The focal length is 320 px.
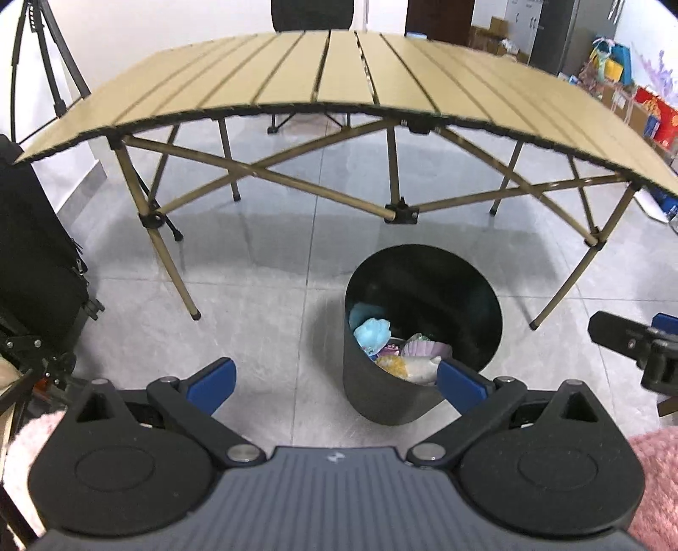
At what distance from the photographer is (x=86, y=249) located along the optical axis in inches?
31.48

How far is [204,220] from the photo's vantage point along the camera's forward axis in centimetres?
86.9

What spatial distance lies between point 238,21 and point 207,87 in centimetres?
167.5

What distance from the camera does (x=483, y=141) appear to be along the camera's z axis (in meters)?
1.25

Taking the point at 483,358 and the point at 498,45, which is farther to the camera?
the point at 498,45

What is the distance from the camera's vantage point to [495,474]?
0.159ft

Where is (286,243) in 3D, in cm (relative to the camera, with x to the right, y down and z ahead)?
(-13.4, -10.4, 81.5)

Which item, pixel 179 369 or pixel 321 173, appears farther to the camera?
pixel 321 173

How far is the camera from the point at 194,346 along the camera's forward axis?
0.63 meters

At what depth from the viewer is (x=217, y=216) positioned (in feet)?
2.88

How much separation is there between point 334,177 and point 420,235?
0.35m

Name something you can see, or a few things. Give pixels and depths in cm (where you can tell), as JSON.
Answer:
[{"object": "black round bin", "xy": [384, 394], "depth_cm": 40.4}, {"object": "black case", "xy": [34, 263]}, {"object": "light blue plush", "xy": [373, 333], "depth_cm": 56.2}, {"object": "tan slatted folding table", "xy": [339, 81], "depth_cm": 29.8}]

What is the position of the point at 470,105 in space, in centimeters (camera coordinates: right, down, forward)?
(14.4, -19.2, 28.0)

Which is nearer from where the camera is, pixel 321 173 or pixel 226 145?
pixel 226 145

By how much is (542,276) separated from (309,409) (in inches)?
28.58

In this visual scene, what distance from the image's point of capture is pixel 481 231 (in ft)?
2.86

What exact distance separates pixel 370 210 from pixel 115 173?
49.15 inches

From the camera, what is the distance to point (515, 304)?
0.72 metres
